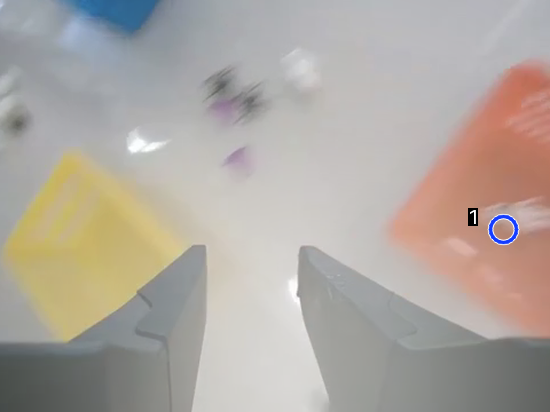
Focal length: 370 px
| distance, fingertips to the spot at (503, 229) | 7.6 inches |
